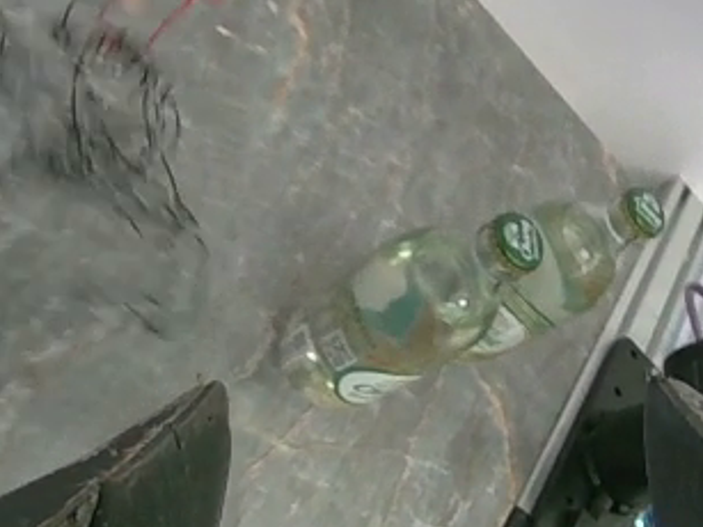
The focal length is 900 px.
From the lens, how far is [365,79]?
2.000 feet

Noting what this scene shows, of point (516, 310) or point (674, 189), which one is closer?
point (516, 310)

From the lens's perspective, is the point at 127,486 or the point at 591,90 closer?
the point at 127,486

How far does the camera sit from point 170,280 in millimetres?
473

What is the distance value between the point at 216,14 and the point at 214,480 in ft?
1.517

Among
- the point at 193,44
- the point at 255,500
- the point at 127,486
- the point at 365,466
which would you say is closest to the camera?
the point at 127,486

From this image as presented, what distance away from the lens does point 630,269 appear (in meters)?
0.691

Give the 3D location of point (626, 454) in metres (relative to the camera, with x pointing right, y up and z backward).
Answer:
(0.171, -0.119, -0.541)

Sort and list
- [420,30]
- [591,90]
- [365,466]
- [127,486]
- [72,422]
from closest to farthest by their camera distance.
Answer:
[127,486], [72,422], [365,466], [420,30], [591,90]

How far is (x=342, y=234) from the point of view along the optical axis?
21.51 inches

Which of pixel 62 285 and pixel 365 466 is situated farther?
pixel 365 466

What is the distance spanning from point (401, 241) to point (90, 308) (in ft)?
0.504

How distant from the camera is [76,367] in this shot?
0.428m

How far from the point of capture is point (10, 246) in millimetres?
435

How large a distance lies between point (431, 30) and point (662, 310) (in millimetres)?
283

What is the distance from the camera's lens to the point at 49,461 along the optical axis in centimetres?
40.5

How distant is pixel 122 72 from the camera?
1.666ft

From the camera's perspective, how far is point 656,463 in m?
0.140

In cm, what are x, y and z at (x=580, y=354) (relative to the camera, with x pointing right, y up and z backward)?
(16.2, -6.4, -61.9)

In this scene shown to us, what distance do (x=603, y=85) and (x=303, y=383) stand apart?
0.413 meters

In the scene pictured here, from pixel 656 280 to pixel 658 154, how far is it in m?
0.137

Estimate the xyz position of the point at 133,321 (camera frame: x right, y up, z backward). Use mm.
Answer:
(-105, -29, -453)

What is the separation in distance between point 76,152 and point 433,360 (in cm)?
21.1
